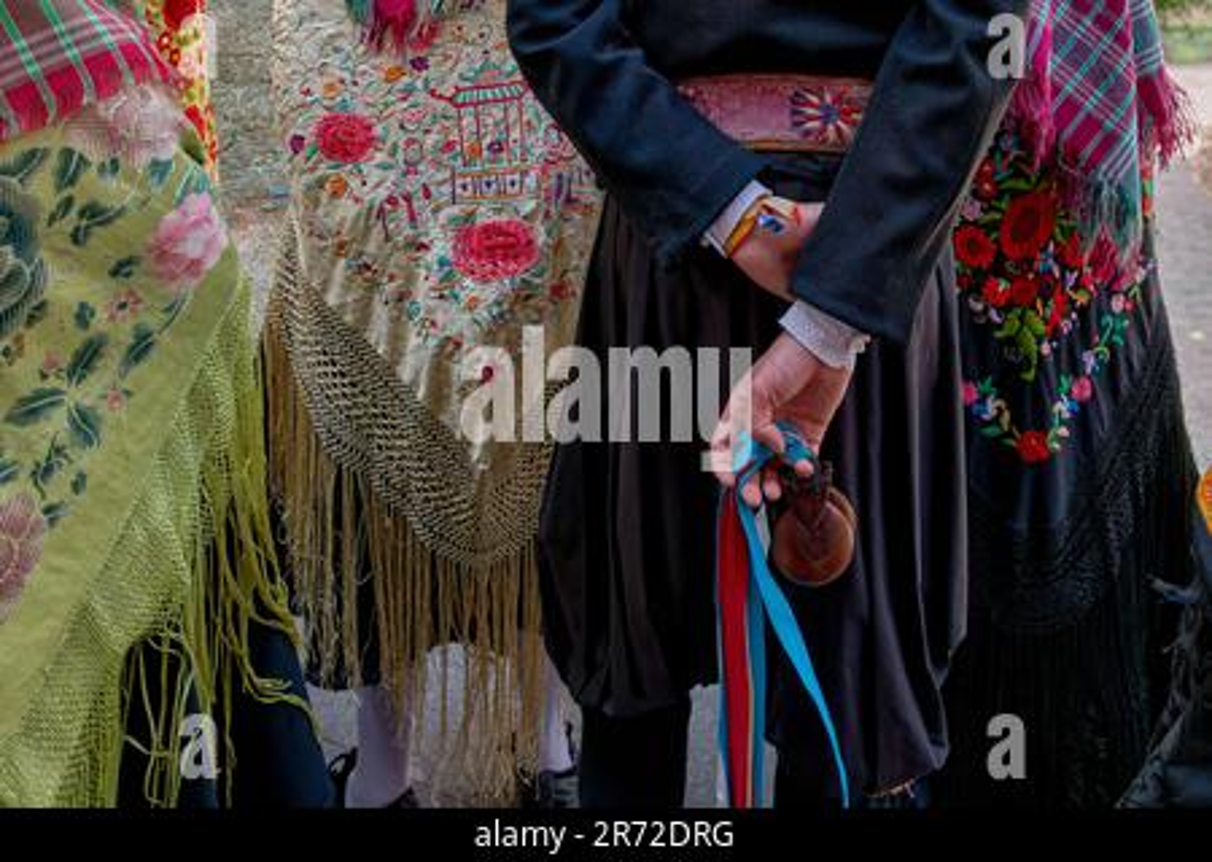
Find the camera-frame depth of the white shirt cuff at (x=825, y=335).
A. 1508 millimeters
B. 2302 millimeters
B
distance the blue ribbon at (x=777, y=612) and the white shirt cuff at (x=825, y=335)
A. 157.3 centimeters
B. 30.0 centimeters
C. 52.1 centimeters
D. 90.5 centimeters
B
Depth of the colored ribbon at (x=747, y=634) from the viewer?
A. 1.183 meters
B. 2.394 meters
B
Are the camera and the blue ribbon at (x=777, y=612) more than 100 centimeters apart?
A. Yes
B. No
A
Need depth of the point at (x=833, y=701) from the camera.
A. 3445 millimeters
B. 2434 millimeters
B
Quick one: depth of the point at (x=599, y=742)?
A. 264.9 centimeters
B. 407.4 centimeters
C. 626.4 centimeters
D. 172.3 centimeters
A
